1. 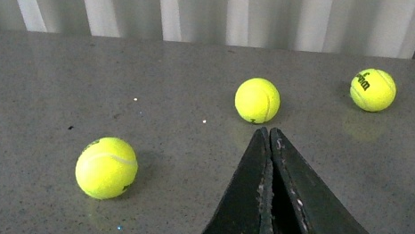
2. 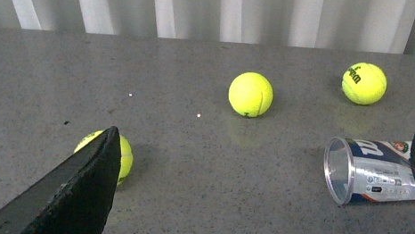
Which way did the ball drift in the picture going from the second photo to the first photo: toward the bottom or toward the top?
toward the bottom

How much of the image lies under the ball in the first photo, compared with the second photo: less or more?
less

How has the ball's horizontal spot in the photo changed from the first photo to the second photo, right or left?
right

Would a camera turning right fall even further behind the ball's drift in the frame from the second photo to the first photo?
yes

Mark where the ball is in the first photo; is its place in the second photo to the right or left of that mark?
right

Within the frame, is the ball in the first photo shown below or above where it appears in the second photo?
below

